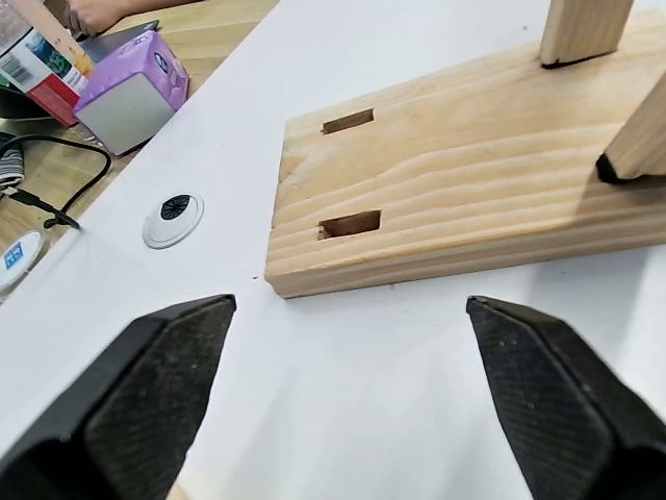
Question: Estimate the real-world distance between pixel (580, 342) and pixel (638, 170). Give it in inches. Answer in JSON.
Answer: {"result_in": 3.8}

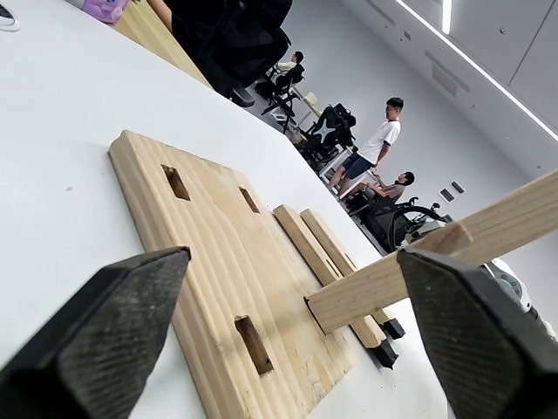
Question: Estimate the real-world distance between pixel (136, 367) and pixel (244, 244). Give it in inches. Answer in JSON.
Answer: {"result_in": 6.0}

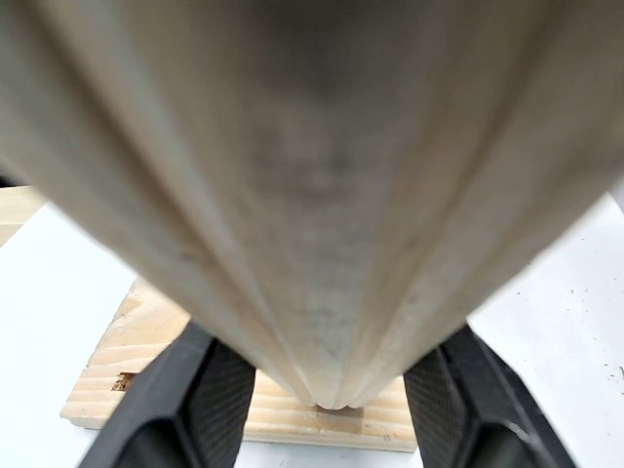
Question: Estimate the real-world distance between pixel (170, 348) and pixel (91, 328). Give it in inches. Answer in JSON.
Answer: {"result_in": 9.1}

